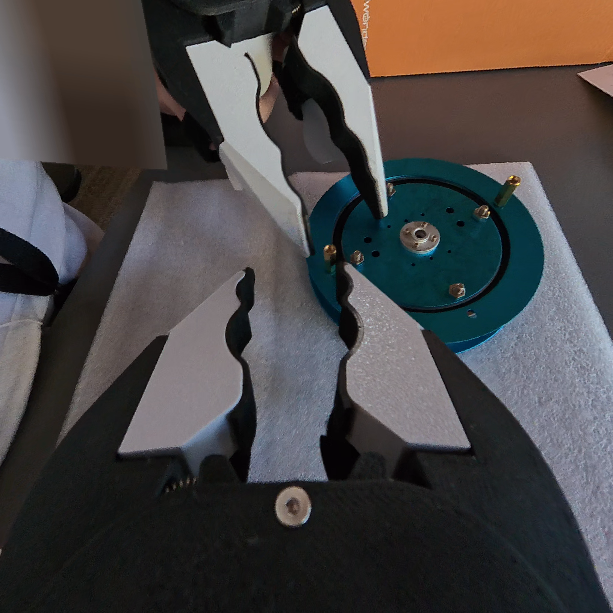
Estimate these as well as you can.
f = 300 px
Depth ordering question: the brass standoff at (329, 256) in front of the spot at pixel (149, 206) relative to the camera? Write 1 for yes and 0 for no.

1

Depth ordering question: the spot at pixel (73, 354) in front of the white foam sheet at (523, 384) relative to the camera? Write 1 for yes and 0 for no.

0

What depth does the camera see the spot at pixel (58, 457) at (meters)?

Somewhere near 0.061 meters.

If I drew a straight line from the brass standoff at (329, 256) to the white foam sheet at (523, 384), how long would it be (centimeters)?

About 11.3 centimeters.

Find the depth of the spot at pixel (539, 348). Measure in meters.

Its depth is about 0.158 meters.

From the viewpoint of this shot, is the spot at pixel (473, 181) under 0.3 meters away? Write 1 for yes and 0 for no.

1

